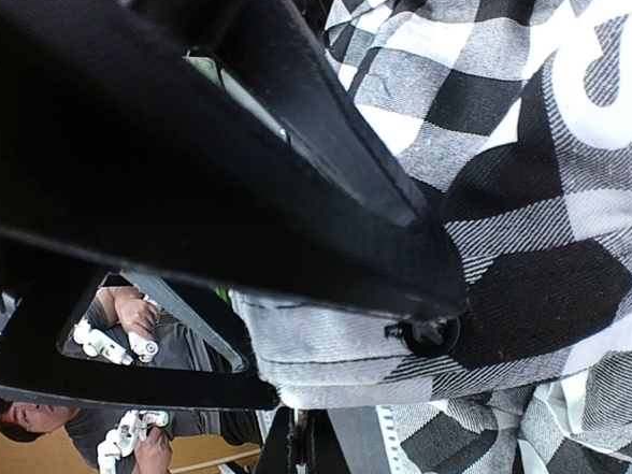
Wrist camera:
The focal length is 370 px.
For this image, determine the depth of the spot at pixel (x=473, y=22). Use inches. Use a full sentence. The spot at pixel (x=473, y=22) is at a depth of 6.8 in.
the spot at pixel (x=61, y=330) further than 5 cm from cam Yes
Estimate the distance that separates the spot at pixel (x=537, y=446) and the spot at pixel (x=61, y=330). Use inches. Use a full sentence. The actual distance between the spot at pixel (x=537, y=446) and the spot at pixel (x=61, y=330) is close to 7.8 in.
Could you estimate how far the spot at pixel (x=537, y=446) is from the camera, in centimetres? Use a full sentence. Along the camera's viewing axis, the spot at pixel (x=537, y=446) is 13.8 cm out.
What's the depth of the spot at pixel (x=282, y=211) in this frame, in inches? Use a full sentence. In camera coordinates, the spot at pixel (x=282, y=211) has a depth of 1.4 in.
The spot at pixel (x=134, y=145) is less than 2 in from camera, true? Yes
